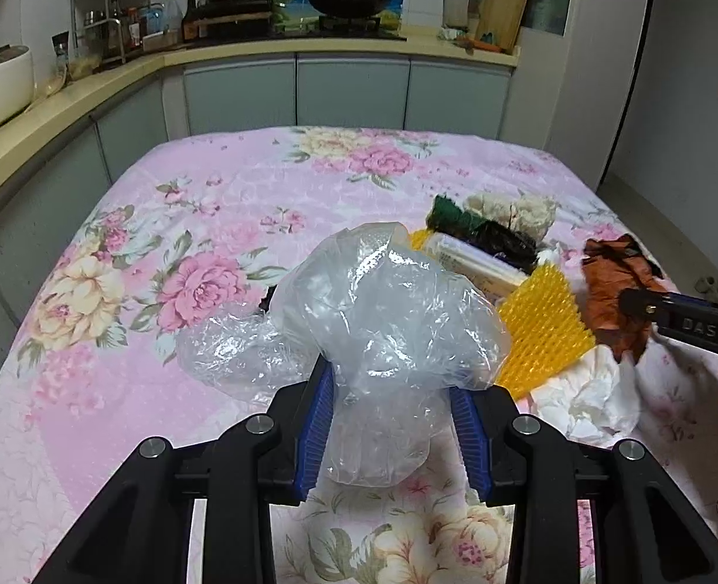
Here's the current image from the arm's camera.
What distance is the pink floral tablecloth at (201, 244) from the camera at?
Relative to the camera, the pink floral tablecloth at (201, 244) sits at a depth of 296 millimetres.
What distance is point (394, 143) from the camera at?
Relative to the camera, point (394, 143) sits at a depth of 457 millimetres.
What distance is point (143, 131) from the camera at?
Relative to the camera, point (143, 131) sits at a depth of 798 millimetres.
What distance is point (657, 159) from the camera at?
Relative to the camera, point (657, 159) sits at a depth of 1594 millimetres.
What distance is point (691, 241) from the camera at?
Relative to the camera, point (691, 241) sits at a depth of 1460 millimetres.
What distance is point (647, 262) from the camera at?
Relative to the camera, point (647, 262) sits at a depth of 206 millimetres.
